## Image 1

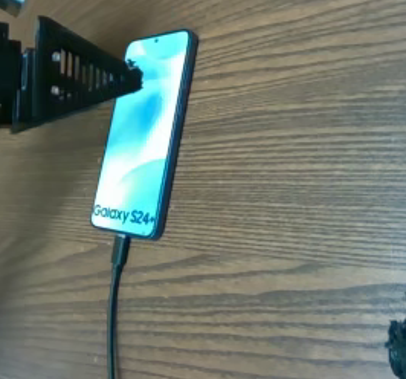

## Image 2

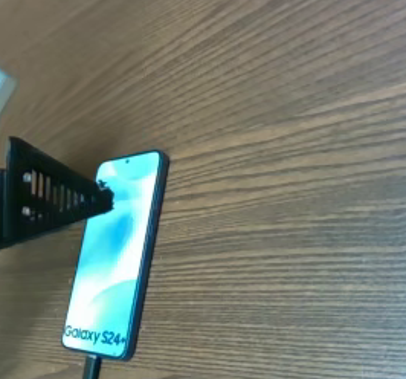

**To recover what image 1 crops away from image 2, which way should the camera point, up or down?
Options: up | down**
up

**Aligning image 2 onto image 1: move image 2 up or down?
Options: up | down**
up

